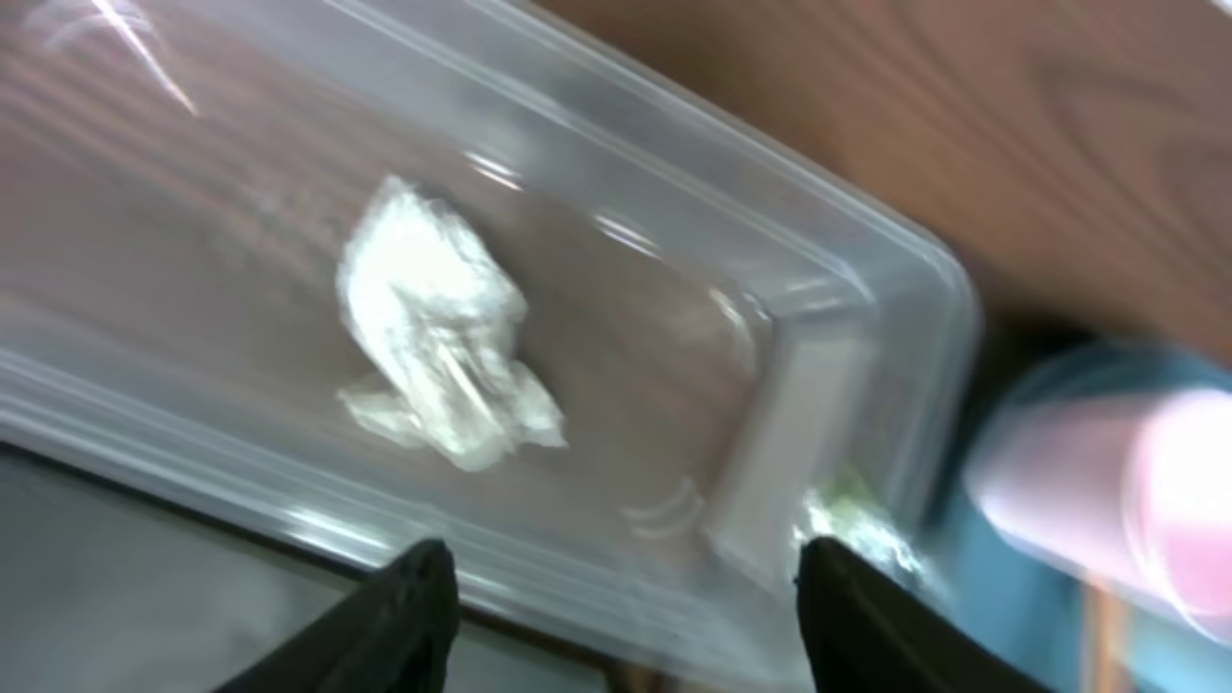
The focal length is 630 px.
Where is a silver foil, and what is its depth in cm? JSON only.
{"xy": [434, 305], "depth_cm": 21.0}
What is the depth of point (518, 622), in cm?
23.8
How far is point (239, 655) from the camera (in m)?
0.214
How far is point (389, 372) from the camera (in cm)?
21.9
